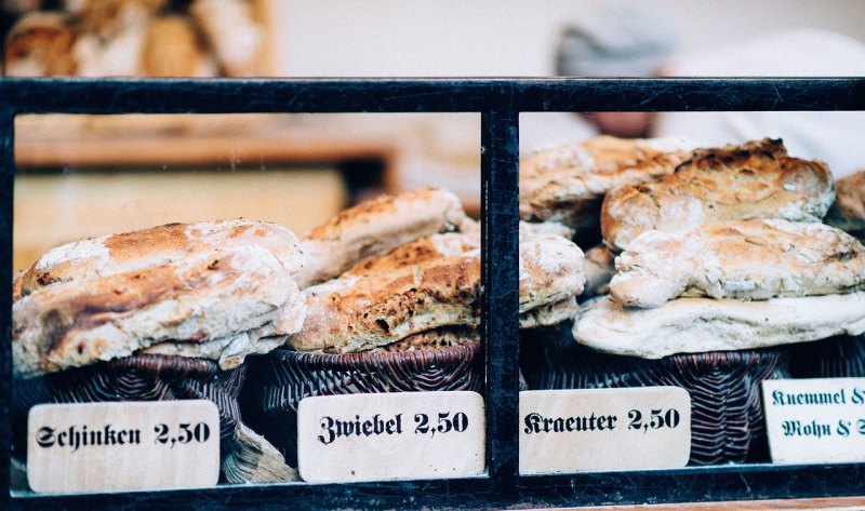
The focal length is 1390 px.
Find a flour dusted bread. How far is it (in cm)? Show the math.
Pixel: (159, 296)
Opposite edges: (14, 318), (291, 277)
Apparent size = sqrt((291 - 14)^2 + (318 - 277)^2) = 280 px
True size: about 18.1 cm
Depth = focal length * true size / apparent size = 1390 * 18.1 / 280 = 89.9 cm
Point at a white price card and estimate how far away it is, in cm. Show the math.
Pixel: (122, 445)
Opposite edges: (27, 449), (217, 443)
Apparent size = sqrt((217 - 27)^2 + (449 - 443)^2) = 190 px
True size: about 12.3 cm
Depth = focal length * true size / apparent size = 1390 * 12.3 / 190 = 90.0 cm
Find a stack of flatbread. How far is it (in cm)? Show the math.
Pixel: (420, 277)
Opposite edges: (301, 285), (582, 266)
Apparent size = sqrt((582 - 301)^2 + (285 - 266)^2) = 282 px
True size: about 19.8 cm
Depth = focal length * true size / apparent size = 1390 * 19.8 / 282 = 97.6 cm
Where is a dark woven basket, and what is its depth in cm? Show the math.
Pixel: (691, 373)
Opposite edges: (520, 351), (762, 409)
Apparent size = sqrt((762 - 520)^2 + (409 - 351)^2) = 249 px
True size: about 17.3 cm
Depth = focal length * true size / apparent size = 1390 * 17.3 / 249 = 96.6 cm
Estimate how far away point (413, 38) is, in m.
1.433
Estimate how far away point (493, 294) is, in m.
0.911
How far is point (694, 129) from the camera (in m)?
1.132
